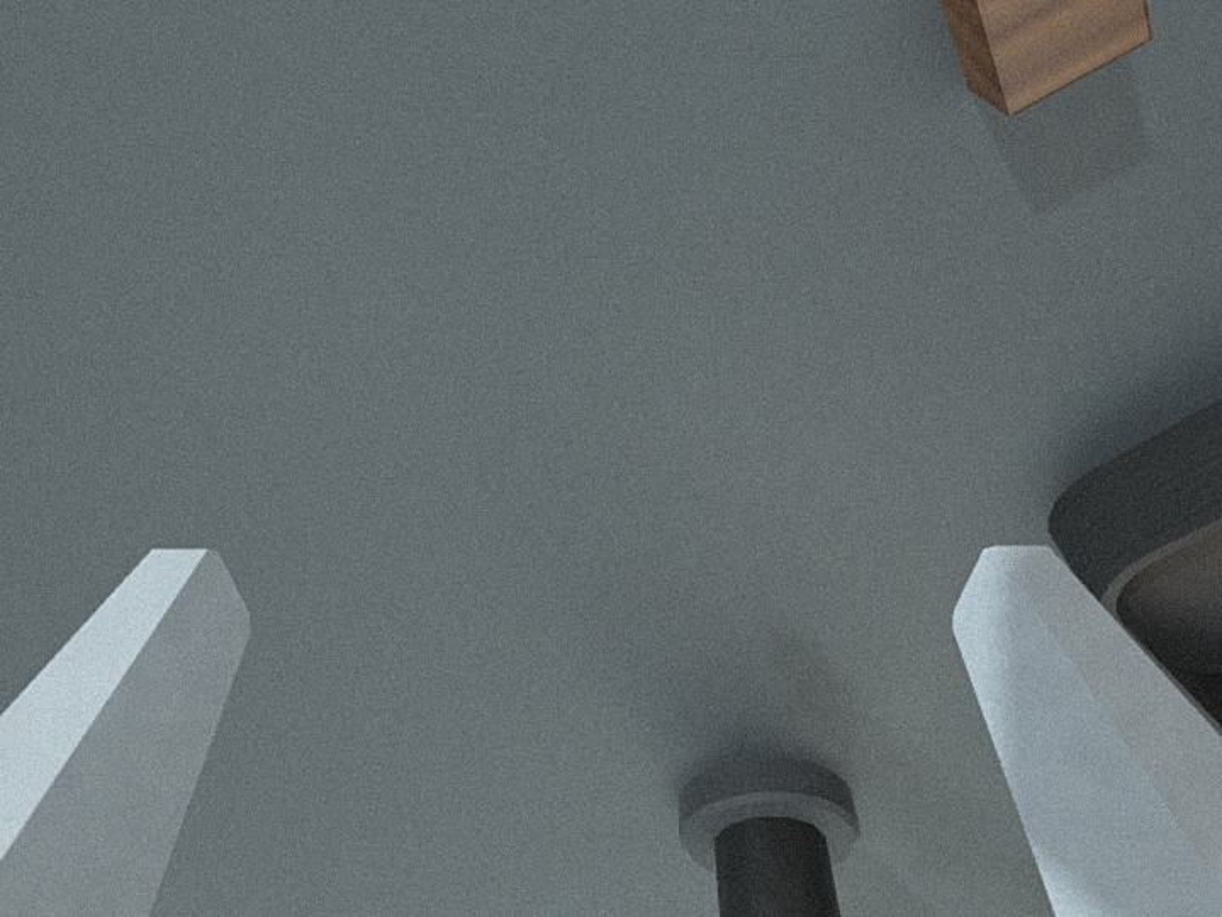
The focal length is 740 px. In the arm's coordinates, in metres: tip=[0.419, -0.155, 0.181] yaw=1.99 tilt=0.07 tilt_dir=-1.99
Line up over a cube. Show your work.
Cube: at (1039, 45)
Going straight down, the gripper lands at: (622, 243)
Offset right in the picture ≈ 0.083 m
Offset up in the picture ≈ 0.054 m
Picture right, in the arm's axes = (cos(yaw), sin(yaw)) = (cos(1.99), sin(1.99)) = (-0.407, 0.913)
Picture up, in the arm's axes = (-sin(yaw), cos(yaw)) = (-0.913, -0.407)
Move = offset right * picture right + offset up * picture up = 0.083 * (-0.407, 0.913) + 0.054 * (-0.913, -0.407) = (-0.083, 0.054) m
Target = tip + move = (0.419, -0.155) + (-0.083, 0.054) = (0.336, -0.101) m
Length of the move = sqrt((-0.083)^2 + 0.054^2) = 0.099 m
Lined up to begin with (within 0.02 m)? 0.099 >= 0.02, so no
